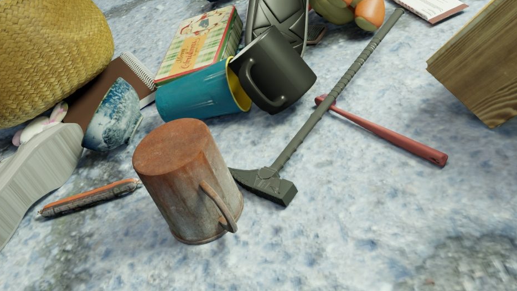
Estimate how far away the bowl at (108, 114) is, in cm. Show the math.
Edge pixels: (126, 80), (90, 149)
Actual span ≈ 11.3 cm
Apparent span = √((126 - 90)² + (149 - 80)²) = 78 px
Focal length ≈ 510 px
Depth = focal length × actual span / apparent span = 510 × 11.3 / 78 = 73.9 cm
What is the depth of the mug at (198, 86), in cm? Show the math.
Edge pixels: (160, 116), (240, 83)
Actual span ≈ 12.1 cm
Apparent span = √((240 - 160)² + (116 - 83)²) = 87 px
Depth = focal length × actual span / apparent span = 510 × 12.1 / 87 = 70.9 cm
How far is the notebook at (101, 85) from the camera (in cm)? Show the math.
Edge pixels: (63, 122), (138, 59)
Actual span ≈ 17.3 cm
Apparent span = √((138 - 63)² + (122 - 59)²) = 98 px
Depth = focal length × actual span / apparent span = 510 × 17.3 / 98 = 90.0 cm
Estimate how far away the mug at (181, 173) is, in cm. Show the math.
Edge pixels: (160, 125), (216, 239)
Actual span ≈ 13.3 cm
Apparent span = √((216 - 160)² + (239 - 125)²) = 127 px
Depth = focal length × actual span / apparent span = 510 × 13.3 / 127 = 53.4 cm
